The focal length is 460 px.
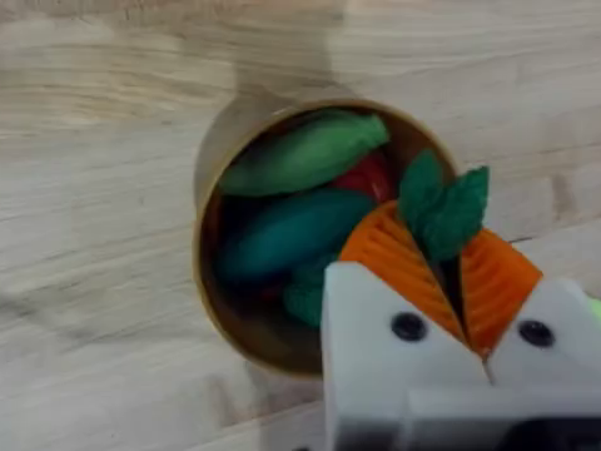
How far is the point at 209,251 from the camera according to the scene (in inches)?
9.30

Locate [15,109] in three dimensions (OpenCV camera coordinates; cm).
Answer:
(-16.7, -6.8, 27.1)

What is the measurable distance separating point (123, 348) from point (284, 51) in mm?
221

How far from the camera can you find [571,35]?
0.34m

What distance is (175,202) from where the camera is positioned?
0.969 feet

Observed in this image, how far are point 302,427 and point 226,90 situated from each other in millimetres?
243

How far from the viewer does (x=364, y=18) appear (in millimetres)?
305

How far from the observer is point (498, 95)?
33.1 cm

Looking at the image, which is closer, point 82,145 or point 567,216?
point 82,145

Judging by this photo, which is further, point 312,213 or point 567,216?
point 567,216

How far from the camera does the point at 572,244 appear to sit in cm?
36.1

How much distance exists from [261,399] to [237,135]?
184 mm

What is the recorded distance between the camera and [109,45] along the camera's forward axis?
27.7cm

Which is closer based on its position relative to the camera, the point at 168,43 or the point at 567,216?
the point at 168,43

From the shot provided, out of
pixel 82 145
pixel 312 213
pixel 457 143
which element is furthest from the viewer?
pixel 457 143

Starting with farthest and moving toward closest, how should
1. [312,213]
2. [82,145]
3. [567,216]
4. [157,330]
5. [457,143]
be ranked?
1. [567,216]
2. [457,143]
3. [157,330]
4. [82,145]
5. [312,213]

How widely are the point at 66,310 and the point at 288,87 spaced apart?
0.20 m

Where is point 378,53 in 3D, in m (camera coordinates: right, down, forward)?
(0.053, -0.117, 0.309)

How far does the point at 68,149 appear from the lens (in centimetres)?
27.9

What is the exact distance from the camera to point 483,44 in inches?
12.73

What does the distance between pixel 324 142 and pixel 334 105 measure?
17 millimetres

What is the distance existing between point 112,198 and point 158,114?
60 mm

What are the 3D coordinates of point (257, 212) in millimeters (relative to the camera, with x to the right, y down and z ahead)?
(-23, -7, 247)
